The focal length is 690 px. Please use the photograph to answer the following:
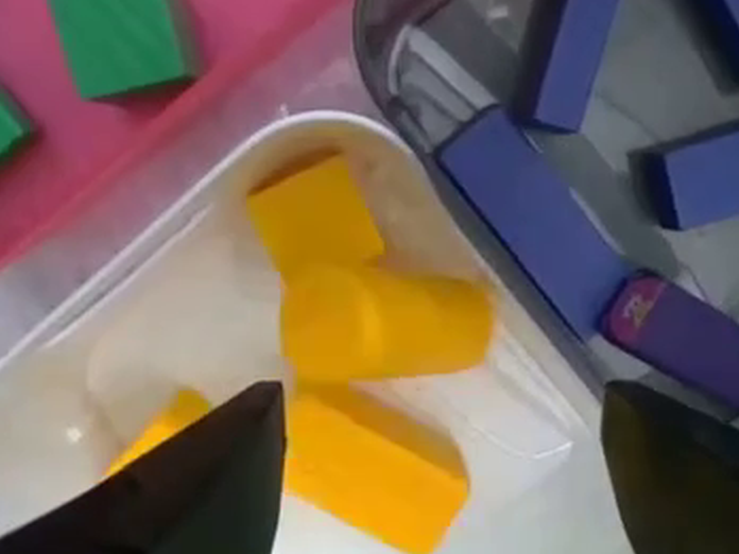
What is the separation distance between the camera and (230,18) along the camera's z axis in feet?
0.694

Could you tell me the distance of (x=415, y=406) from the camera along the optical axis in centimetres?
23.4

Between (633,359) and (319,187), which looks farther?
(633,359)

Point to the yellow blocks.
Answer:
(349, 393)

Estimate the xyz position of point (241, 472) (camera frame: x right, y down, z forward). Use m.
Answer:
(-0.015, 0.024, 0.083)

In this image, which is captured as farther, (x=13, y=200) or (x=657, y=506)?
(x=13, y=200)

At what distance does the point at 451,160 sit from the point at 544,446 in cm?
10.7

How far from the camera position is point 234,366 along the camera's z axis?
23.0cm

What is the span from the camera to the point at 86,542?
5.9 centimetres

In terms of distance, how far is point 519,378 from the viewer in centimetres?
23.3

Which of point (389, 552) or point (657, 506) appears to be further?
point (389, 552)

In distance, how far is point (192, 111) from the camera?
216 mm

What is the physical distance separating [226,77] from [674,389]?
0.177 m

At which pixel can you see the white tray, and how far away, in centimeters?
[22, 444], 19.2 centimeters

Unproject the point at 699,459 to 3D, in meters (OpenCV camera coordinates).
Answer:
(0.038, 0.021, 0.078)

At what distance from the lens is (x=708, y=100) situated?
21.8cm

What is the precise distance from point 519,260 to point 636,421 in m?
0.119

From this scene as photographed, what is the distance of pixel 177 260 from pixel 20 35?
0.082 m

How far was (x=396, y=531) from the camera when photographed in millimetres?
208
